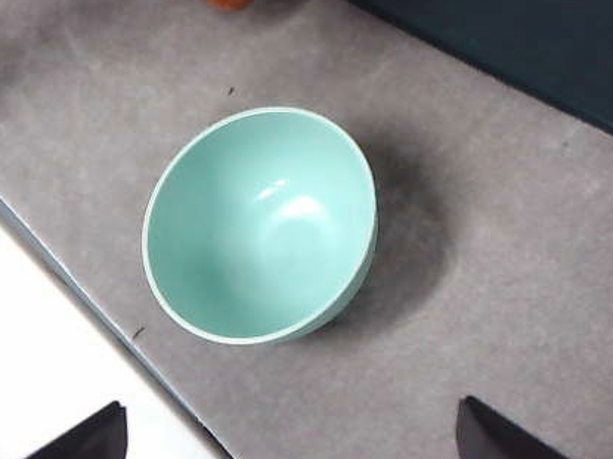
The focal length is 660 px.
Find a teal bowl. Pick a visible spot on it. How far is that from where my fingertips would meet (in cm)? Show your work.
Where the fingertips would meet: at (294, 420), depth ~ 12.3 cm
Teal bowl: at (259, 226), depth ~ 37.2 cm
Ahead = object depth - fingertip depth = 37.2 - 12.3 = 24.9 cm
Right of the fingertips ~ -1.8 cm
Down from the fingertips ~ -4.9 cm
Distance = sqrt(ahead**2 + right**2 + down**2) = sqrt(24.9**2 + (-1.8)**2 + (-4.9)**2) = 25.4 cm
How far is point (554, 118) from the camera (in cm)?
33.6
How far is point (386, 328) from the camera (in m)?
0.335
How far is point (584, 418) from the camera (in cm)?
29.0
